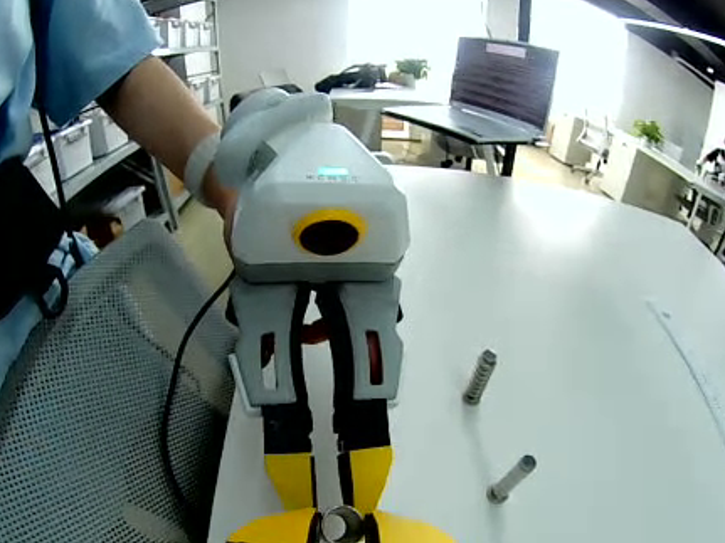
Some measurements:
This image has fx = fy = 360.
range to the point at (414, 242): 50.1 centimetres
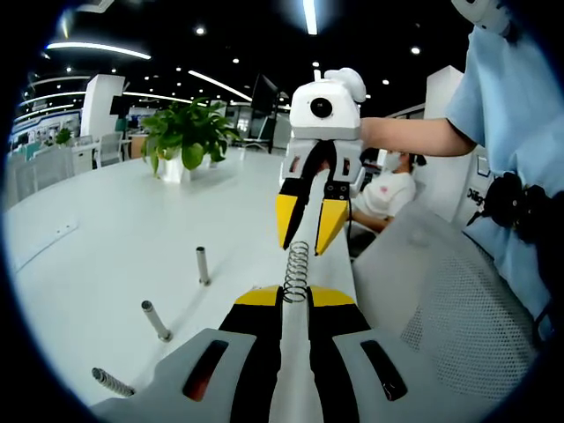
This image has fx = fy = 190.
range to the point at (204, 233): 33.5 centimetres
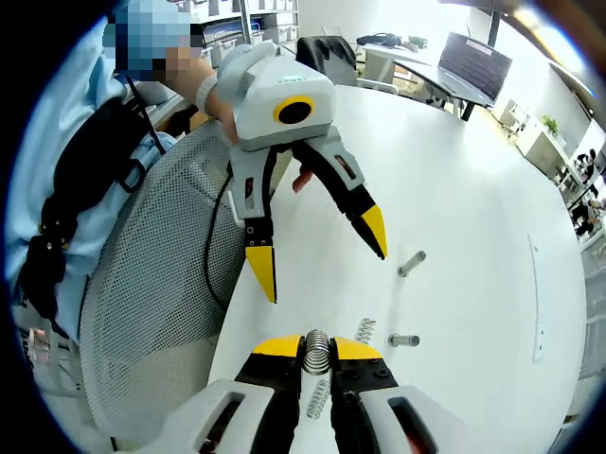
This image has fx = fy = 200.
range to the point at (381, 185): 30.9 centimetres
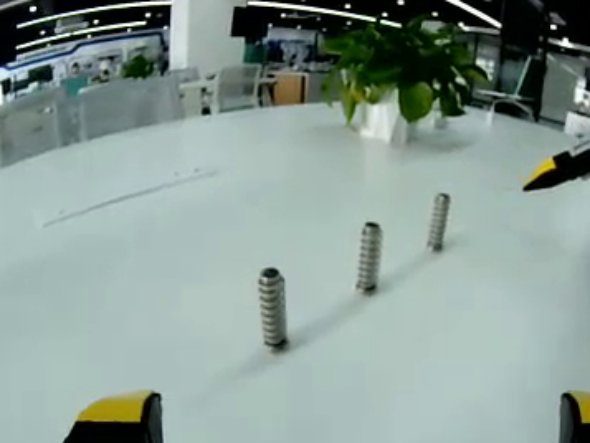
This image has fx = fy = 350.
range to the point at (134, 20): 534.8 centimetres
